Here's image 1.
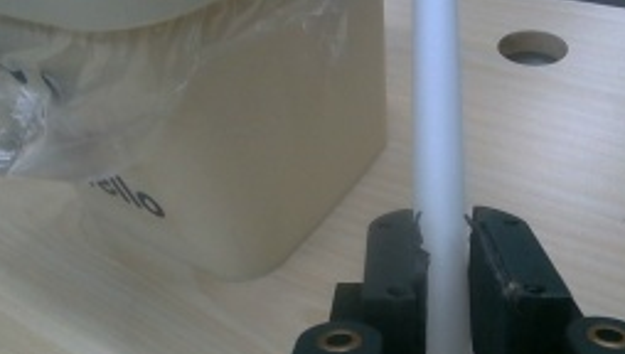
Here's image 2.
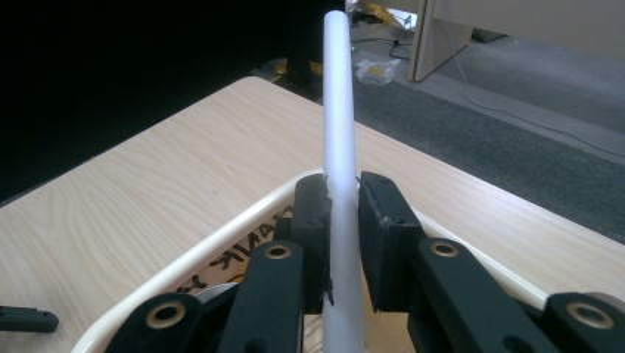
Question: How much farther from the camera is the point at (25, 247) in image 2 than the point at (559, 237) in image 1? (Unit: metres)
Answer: 0.090 m

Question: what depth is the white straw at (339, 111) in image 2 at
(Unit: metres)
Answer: approx. 0.116 m

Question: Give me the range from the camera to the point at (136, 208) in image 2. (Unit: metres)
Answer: approx. 0.363 m

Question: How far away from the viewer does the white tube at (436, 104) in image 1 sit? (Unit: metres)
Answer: approx. 0.115 m

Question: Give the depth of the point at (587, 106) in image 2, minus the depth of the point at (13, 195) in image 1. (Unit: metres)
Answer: 1.046 m

